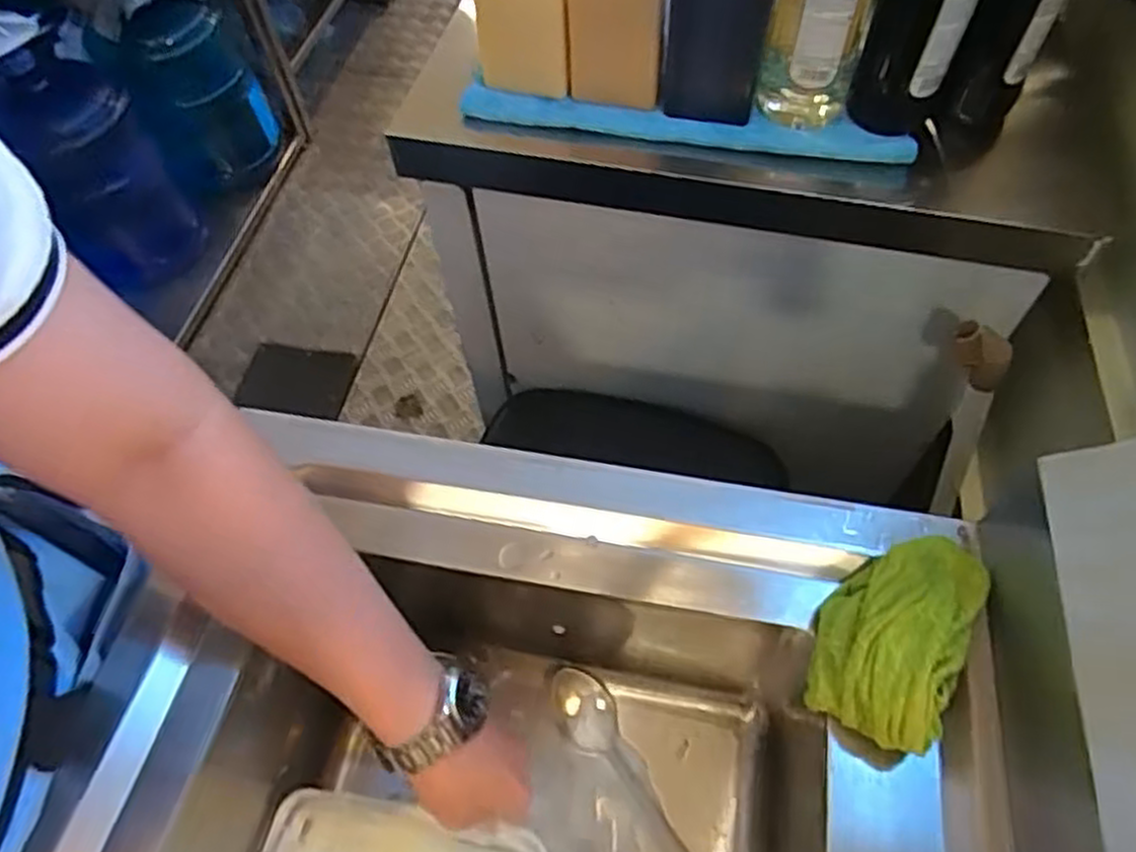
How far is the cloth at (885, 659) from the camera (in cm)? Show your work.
Edge pixels: (942, 535), (871, 745)
Real span ~ 11.7 cm
Span in the image = sqrt((942 - 871)**2 + (745 - 535)**2) = 222 px
Focal length ~ 760 px
Distance = focal length * real span / span in the image = 760 * 11.7 / 222 = 40.1 cm
